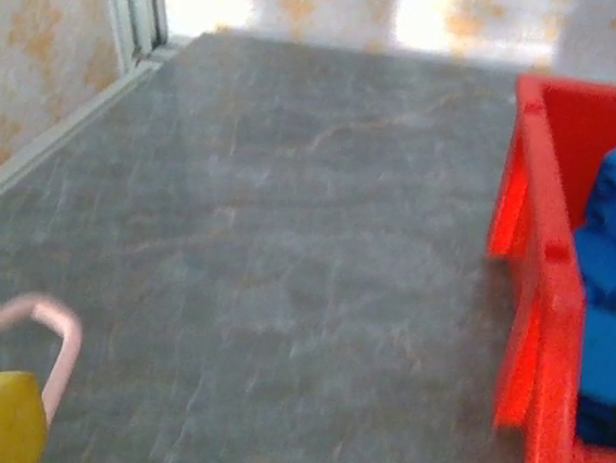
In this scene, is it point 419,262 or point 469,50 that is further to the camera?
point 469,50

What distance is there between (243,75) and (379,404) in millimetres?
293

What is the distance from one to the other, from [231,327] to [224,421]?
0.141ft

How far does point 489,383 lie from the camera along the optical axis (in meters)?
0.23

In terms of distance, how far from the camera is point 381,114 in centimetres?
39.2

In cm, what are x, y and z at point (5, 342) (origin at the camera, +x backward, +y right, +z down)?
(-23.7, -12.0, 4.4)

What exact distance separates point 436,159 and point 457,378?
0.16 m

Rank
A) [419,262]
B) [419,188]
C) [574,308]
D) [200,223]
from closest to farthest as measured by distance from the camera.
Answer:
[574,308] → [419,262] → [200,223] → [419,188]

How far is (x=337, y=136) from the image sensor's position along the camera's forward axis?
36.7 cm

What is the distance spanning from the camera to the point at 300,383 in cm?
22.4

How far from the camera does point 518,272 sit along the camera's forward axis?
25.8 centimetres

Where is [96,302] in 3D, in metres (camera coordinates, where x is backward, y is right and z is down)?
(-0.254, -0.090, 0.030)

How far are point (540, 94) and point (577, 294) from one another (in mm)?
117

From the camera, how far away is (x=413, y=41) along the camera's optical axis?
49.0 centimetres

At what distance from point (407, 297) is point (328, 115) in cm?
17.0

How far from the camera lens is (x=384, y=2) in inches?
18.82

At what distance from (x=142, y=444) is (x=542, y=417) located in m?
0.13

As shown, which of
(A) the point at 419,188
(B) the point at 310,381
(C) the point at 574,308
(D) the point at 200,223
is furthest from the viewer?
(A) the point at 419,188

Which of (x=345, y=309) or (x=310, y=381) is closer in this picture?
(x=310, y=381)

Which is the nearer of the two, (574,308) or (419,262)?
(574,308)

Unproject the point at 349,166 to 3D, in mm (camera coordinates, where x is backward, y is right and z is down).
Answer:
(-340, 25, -38)

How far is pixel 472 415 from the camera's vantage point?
21.4 centimetres

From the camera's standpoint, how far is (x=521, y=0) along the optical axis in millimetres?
447
